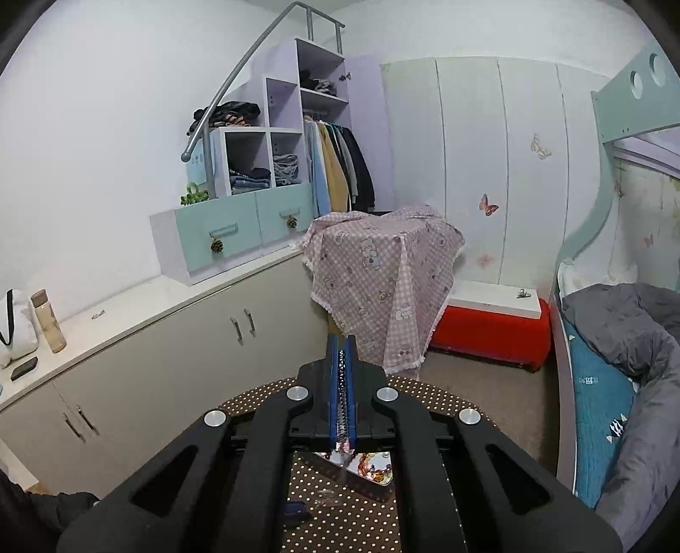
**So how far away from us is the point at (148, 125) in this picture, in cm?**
84.1 centimeters.

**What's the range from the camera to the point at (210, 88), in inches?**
40.6 inches, roughly.

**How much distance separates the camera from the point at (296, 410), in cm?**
That's 7.2 centimeters.

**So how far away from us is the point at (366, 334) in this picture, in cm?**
That's 118.5 centimeters.

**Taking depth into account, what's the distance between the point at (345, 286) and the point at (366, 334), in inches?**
That's roughly 9.5 inches.

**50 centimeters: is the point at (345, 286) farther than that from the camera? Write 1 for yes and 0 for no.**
1

